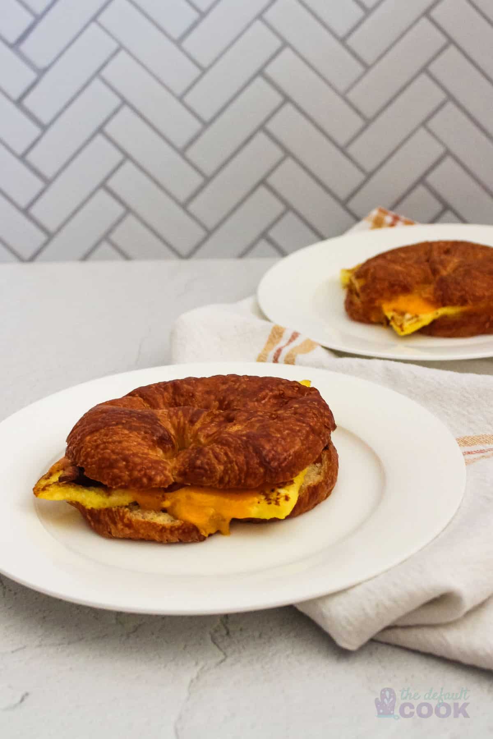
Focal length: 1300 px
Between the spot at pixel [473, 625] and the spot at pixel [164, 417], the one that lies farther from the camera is the spot at pixel [164, 417].
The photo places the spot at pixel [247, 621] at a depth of six hundred twenty-one millimetres.
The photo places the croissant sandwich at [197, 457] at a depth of six hundred forty-seven millimetres.
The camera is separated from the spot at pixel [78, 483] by six hundred sixty-seven millimetres.
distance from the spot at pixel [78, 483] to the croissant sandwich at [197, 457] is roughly sixty-seven millimetres
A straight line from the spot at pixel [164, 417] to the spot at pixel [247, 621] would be one hundred twenty-nine millimetres long.
